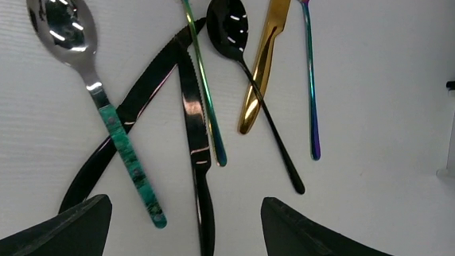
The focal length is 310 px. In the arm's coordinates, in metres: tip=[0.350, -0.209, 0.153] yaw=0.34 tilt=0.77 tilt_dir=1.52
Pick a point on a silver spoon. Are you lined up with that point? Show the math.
Silver spoon: at (60, 14)
Going straight down, the gripper lands at: (140, 163)
Gap right in the image ~ -0.055 m
Gap up in the image ~ 0.108 m
Image right, in the arm's axes = (cos(yaw), sin(yaw)) = (cos(0.34), sin(0.34)) = (0.943, 0.333)
Image up, in the arm's axes = (-sin(yaw), cos(yaw)) = (-0.333, 0.943)
Move = gap right * image right + gap up * image up = -0.055 * (0.943, 0.333) + 0.108 * (-0.333, 0.943) = (-0.088, 0.084) m
Goal = tip + move = (0.350, -0.209) + (-0.088, 0.084) = (0.262, -0.125) m
Length of the move = sqrt((-0.088)**2 + 0.084**2) = 0.122 m
Lined up (within 0.02 m)? 0.122 >= 0.02, so no
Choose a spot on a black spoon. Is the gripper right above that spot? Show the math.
Black spoon: at (226, 18)
Going straight down, the gripper lands at: (140, 163)
Gap right in the image ~ 0.069 m
Gap up in the image ~ 0.118 m
Image right, in the arm's axes = (cos(yaw), sin(yaw)) = (cos(0.34), sin(0.34)) = (0.943, 0.333)
Image up, in the arm's axes = (-sin(yaw), cos(yaw)) = (-0.333, 0.943)
Move = gap right * image right + gap up * image up = 0.069 * (0.943, 0.333) + 0.118 * (-0.333, 0.943) = (0.026, 0.134) m
Goal = tip + move = (0.350, -0.209) + (0.026, 0.134) = (0.376, -0.075) m
Length of the move = sqrt(0.026**2 + 0.134**2) = 0.136 m
Lined up (within 0.02 m)? 0.136 >= 0.02, so no
